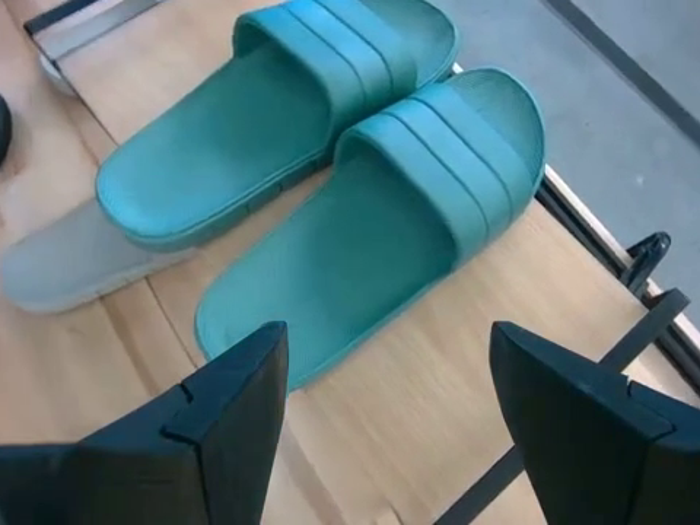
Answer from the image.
[request] The spot at pixel (659, 376) vs the spot at pixel (266, 133): is the first one nearer the camera? True or false?
[reply] False.
[request] What's the range from the camera to the spot at pixel (393, 502)?
[reply] Roughly 0.26 m.
[request] How much distance separates the camera from the spot at pixel (210, 63)?
[reply] Roughly 0.35 m.
